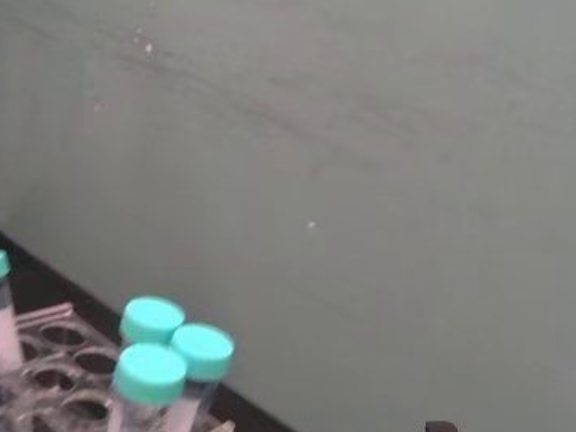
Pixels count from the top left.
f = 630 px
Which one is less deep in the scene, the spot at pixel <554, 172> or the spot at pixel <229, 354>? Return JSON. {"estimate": "spot at pixel <229, 354>"}
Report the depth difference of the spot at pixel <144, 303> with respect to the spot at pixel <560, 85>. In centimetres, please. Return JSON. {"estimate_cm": -24.1}
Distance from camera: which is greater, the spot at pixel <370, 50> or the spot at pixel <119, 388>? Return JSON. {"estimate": "spot at pixel <370, 50>"}
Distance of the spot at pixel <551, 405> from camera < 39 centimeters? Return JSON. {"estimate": false}
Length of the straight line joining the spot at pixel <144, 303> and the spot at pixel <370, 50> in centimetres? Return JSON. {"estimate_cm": 44.8}
